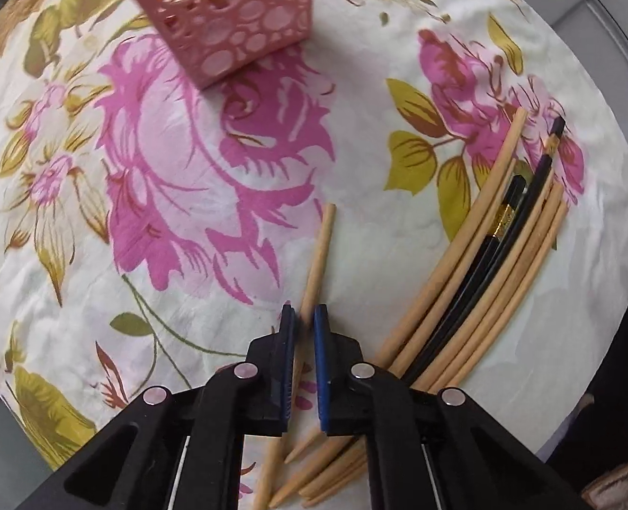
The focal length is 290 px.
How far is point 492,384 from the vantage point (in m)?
0.132

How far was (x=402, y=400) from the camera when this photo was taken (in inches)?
2.75

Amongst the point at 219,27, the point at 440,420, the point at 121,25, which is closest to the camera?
the point at 440,420

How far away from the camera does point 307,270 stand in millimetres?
127

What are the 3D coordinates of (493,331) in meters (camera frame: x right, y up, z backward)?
(0.092, -0.040, -0.127)

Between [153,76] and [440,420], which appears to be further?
[153,76]

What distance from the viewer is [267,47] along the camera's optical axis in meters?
0.117

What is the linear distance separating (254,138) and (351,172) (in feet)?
0.155

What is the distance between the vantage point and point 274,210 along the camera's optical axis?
126 millimetres

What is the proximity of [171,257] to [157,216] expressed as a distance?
2.1 cm

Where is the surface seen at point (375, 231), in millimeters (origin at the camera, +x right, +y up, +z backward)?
(27, 10, -128)

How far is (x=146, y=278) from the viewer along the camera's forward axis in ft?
0.406

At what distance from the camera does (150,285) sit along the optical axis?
12.4 centimetres

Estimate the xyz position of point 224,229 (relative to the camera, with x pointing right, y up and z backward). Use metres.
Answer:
(-0.040, 0.011, -0.125)

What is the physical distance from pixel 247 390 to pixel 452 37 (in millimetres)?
206

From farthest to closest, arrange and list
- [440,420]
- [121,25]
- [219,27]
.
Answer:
[121,25]
[219,27]
[440,420]

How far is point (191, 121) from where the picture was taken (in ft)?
0.404

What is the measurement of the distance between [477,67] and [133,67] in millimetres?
204

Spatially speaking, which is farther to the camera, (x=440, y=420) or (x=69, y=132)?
(x=69, y=132)

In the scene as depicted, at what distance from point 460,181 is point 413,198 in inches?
1.11

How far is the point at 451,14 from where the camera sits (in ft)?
0.410
